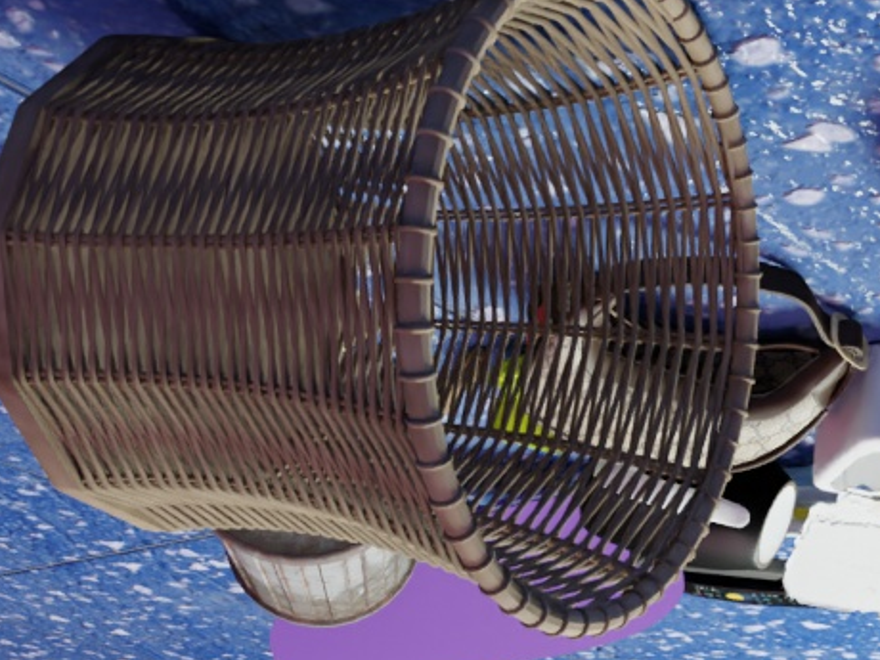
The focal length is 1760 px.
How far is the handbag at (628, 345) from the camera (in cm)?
85.0
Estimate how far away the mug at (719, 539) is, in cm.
94.5
